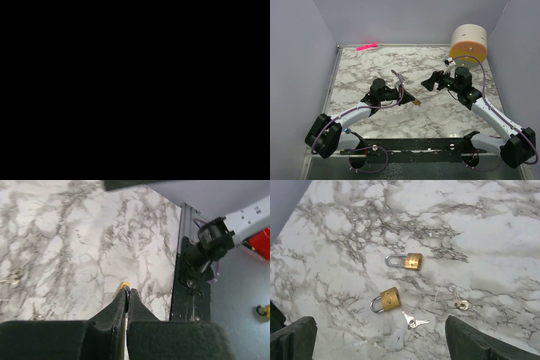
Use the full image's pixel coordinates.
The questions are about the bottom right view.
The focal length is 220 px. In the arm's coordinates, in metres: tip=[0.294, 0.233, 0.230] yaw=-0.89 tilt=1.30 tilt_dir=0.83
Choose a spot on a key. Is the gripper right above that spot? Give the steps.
Key: pixel (414, 321)
Going straight down, the gripper lands at: (453, 355)
Error right in the image ≈ -0.057 m
Error up in the image ≈ 0.059 m
Image right, in the arm's axes = (cos(yaw), sin(yaw)) = (cos(-0.89), sin(-0.89)) = (0.629, -0.777)
Image up, in the arm's axes = (-sin(yaw), cos(yaw)) = (0.777, 0.629)
Move = error right * image right + error up * image up = -0.057 * (0.629, -0.777) + 0.059 * (0.777, 0.629) = (0.010, 0.081) m
Target = tip + move = (0.294, 0.233) + (0.010, 0.081) = (0.304, 0.314) m
Length of the move = sqrt(0.010^2 + 0.081^2) = 0.082 m
Lined up (within 0.02 m)? 0.082 >= 0.02, so no
